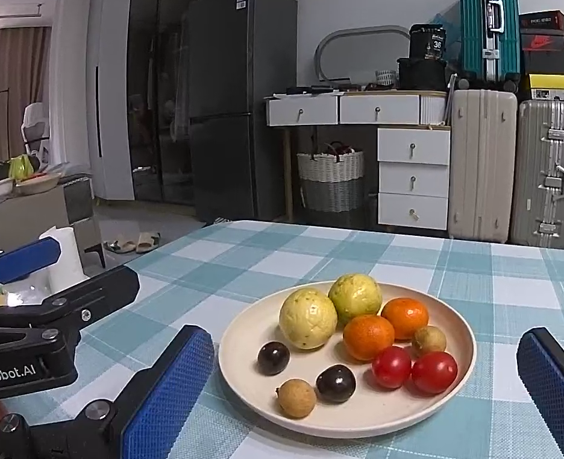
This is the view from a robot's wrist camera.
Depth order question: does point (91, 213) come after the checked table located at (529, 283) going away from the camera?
Yes
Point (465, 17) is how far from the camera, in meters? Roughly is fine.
Estimated at 1.29 meters.
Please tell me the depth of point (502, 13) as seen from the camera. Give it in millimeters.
About 1188 millimeters from the camera.
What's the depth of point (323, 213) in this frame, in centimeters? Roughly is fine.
Close to 187 centimeters.
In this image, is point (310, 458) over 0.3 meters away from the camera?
No
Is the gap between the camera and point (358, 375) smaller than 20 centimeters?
No
